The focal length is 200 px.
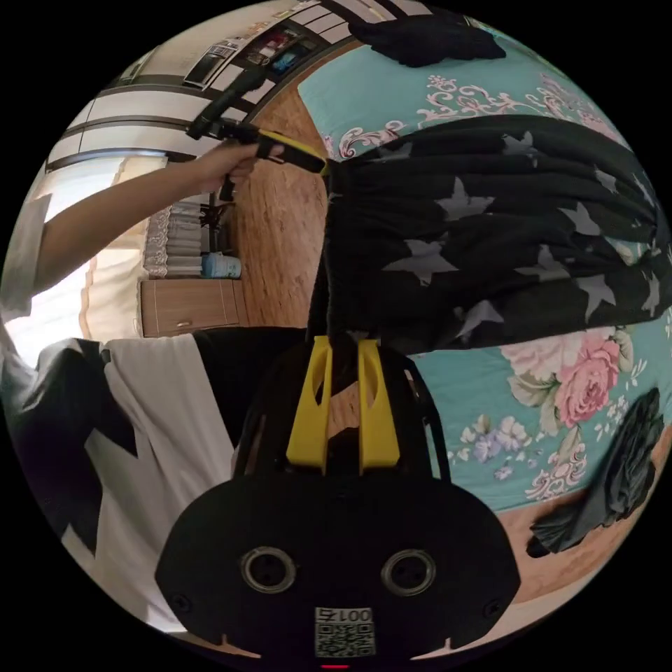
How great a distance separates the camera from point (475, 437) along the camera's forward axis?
225 millimetres

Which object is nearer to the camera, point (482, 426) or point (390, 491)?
point (390, 491)

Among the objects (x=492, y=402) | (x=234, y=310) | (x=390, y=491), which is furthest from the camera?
(x=234, y=310)

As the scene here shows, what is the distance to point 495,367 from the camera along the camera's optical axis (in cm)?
20.7

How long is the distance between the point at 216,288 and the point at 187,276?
0.27 metres

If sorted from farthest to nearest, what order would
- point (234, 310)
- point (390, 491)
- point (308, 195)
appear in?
point (234, 310)
point (308, 195)
point (390, 491)

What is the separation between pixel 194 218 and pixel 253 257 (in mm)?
752

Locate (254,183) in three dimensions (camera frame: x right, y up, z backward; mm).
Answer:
(-789, 1500, -1401)

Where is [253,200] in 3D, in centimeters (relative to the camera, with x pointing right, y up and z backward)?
(-77.8, 130.1, -142.9)

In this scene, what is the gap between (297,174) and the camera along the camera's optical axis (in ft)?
3.58

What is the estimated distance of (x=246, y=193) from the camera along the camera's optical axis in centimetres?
148.3

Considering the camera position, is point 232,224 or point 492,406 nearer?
point 492,406

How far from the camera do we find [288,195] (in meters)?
1.17

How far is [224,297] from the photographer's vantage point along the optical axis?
146.9cm

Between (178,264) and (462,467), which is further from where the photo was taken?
(178,264)

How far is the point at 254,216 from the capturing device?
1.44 meters

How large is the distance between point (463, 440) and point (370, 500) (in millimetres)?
281

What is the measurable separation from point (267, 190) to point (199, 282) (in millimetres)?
947

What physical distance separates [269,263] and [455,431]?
151.8 centimetres

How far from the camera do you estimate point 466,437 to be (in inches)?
9.16

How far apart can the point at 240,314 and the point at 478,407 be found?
173.4 centimetres

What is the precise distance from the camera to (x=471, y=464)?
228 millimetres

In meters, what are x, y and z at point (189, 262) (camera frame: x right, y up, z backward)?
(-1.212, 0.657, -1.256)
